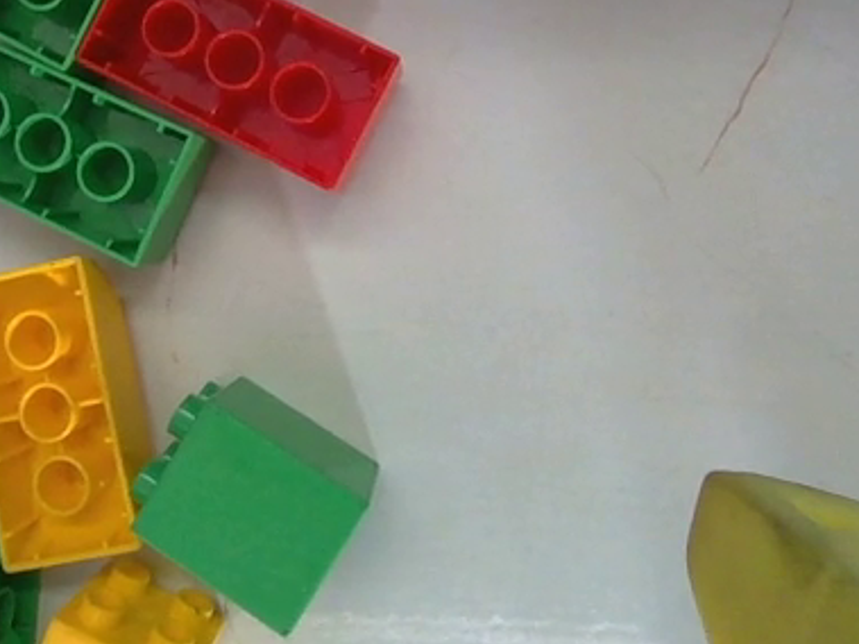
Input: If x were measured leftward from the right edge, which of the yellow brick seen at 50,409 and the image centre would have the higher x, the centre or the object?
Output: the object
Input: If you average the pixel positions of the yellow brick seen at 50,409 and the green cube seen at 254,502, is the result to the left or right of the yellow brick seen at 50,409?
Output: right
